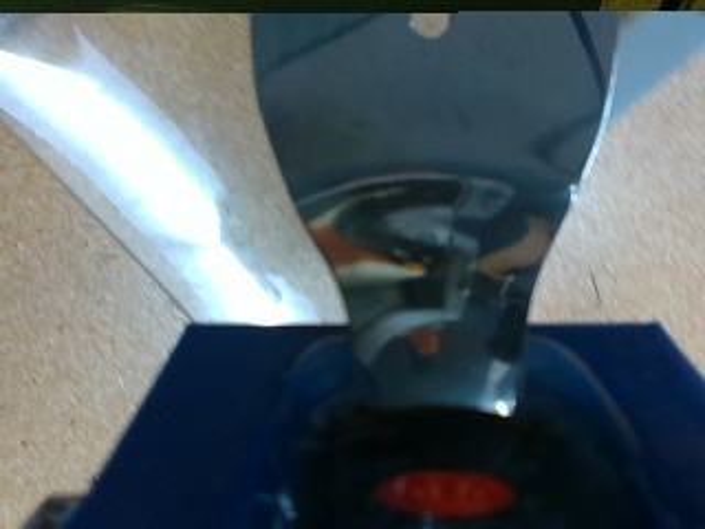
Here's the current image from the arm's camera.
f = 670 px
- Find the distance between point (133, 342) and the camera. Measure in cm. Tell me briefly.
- Point (133, 342) appears at a camera distance of 29.0 cm.
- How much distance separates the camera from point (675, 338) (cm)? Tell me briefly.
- The depth of point (675, 338) is 28.6 cm.
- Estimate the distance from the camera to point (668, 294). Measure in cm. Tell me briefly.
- The depth at point (668, 294) is 28.3 cm.
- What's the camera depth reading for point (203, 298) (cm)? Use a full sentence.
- In this image, the depth of point (203, 298) is roughly 28.6 cm.
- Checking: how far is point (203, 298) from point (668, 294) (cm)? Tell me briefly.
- distance from point (203, 298) to point (668, 294) is roughly 19.5 cm
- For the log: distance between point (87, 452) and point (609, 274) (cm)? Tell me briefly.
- Point (87, 452) and point (609, 274) sit about 23.8 cm from each other.
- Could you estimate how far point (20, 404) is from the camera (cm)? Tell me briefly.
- Point (20, 404) lies at roughly 29.6 cm from the camera.
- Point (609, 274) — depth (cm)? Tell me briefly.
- Point (609, 274) is at a depth of 28.3 cm.
